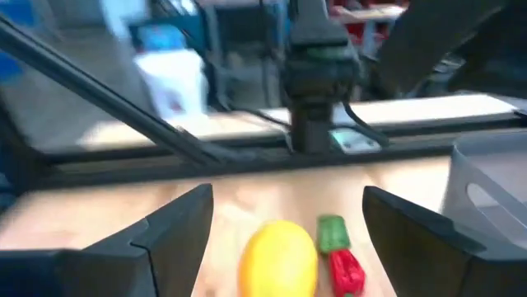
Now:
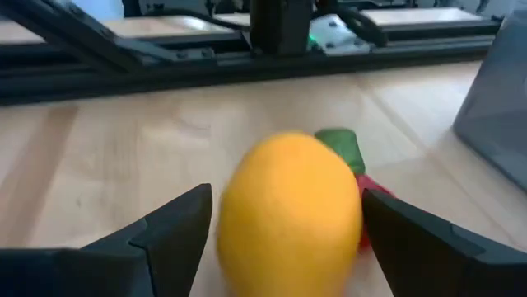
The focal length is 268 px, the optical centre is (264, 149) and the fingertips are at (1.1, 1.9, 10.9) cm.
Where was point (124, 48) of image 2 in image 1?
[205, 151]
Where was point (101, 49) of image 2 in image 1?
[190, 151]
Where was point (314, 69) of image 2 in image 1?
[337, 162]
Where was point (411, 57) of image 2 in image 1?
[413, 152]
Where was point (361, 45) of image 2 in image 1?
[373, 145]
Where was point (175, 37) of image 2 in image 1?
[238, 139]
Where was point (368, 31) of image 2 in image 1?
[377, 136]
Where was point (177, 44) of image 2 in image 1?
[238, 144]
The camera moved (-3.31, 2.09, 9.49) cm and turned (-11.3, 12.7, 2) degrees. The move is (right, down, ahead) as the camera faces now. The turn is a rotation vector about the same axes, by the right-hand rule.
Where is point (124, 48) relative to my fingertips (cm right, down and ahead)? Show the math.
In image 1: (205, 151)
Lens distortion: small
Without the rotation = (205, 151) rotated by (11.3, -12.7, -2) degrees = (136, 99)
Shift in y = 99 − 48 = 51 px
Pixels from centre = 99 − 149 = -50 px
Depth = (focal length × move down − pixels from centre × move ahead) / shift = (268 × 2.09 − (-50) × 9.49) / 51 = (560.12 − (-474.5)) / 51 = 1034.62 / 51 = 20.3 cm
Right of the camera ≈ -10.8 cm
Down from the camera ≈ -7.7 cm
From the fingertips = (right, down, depth) − fingertips = (-10.8, -7.7, 20.3) − (1.1, 1.9, 10.9) = (-11.9, -9.6, 9.4) cm
Is that point where the fingertips would close? no
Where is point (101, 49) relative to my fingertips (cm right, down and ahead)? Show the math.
In image 1: (190, 151)
Lens distortion: small
Without the rotation = (190, 151) rotated by (11.3, -12.7, -2) degrees = (118, 99)
Shift in y = 99 − 49 = 50 px
Pixels from centre = 99 − 149 = -50 px
Depth = (focal length × move down − pixels from centre × move ahead) / shift = (268 × 2.09 − (-50) × 9.49) / 50 = (560.12 − (-474.5)) / 50 = 1034.62 / 50 = 20.7 cm
Right of the camera ≈ -12.8 cm
Down from the camera ≈ -7.8 cm
From the fingertips = (right, down, depth) − fingertips = (-12.8, -7.8, 20.7) − (1.1, 1.9, 10.9) = (-13.9, -9.7, 9.8) cm
Is that point where the fingertips would close? no
